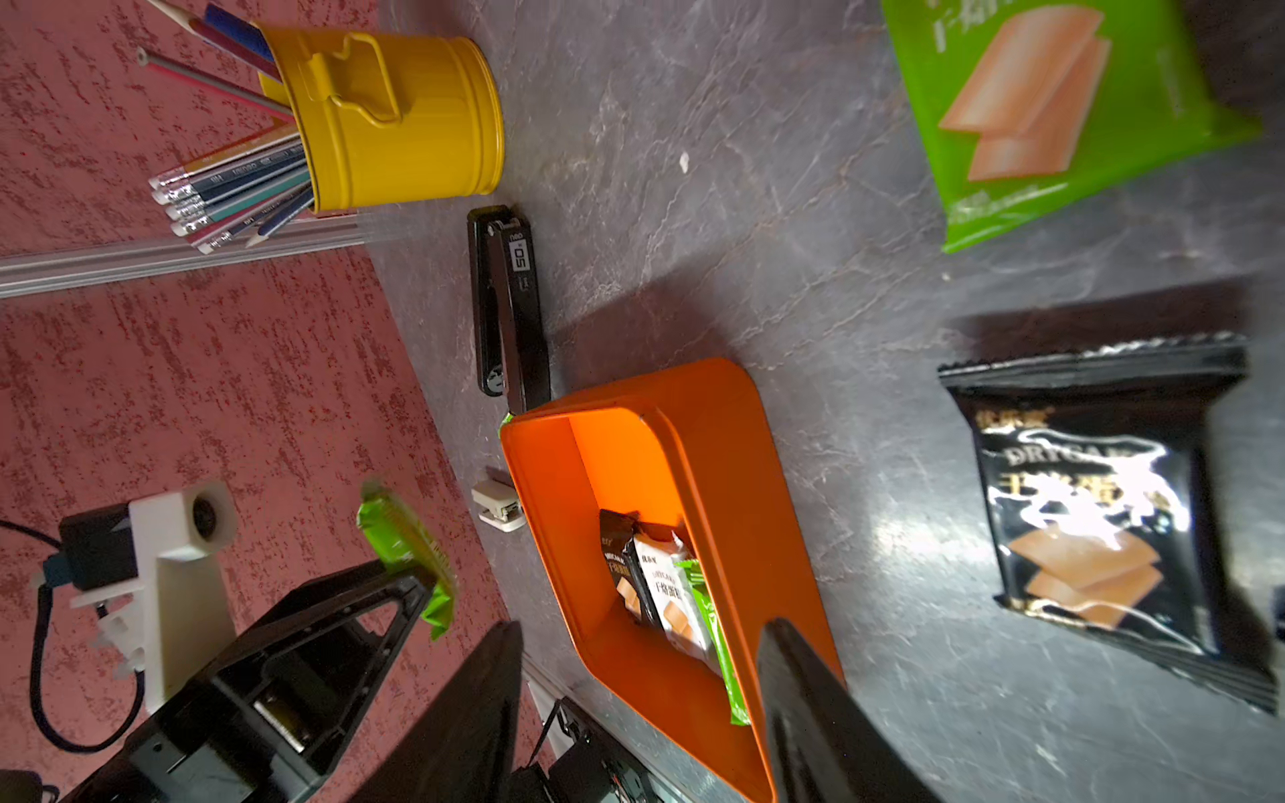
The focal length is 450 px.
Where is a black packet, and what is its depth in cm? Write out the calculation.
Position in the image: (618, 525)
Opposite edges: (613, 511), (641, 623)
Size in pixels = sqrt((641 - 613)^2 + (623 - 511)^2) = 115 px
Actual size: about 8.1 cm
Depth = focal length * actual size / size in pixels = 450 * 8.1 / 115 = 31.7 cm
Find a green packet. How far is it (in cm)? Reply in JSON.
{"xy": [395, 530], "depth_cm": 21.9}
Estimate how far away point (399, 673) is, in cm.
72.2
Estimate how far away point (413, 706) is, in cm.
72.7
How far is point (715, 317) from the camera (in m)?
0.212
